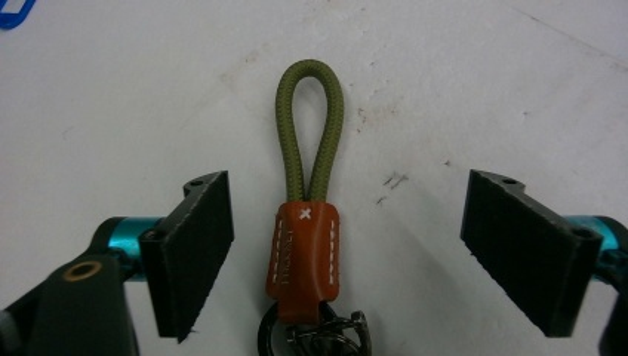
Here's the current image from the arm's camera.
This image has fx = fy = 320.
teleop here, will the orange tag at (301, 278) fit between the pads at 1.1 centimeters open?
No
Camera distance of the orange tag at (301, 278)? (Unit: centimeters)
10.4 centimeters
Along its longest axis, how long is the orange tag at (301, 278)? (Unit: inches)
1.6 inches
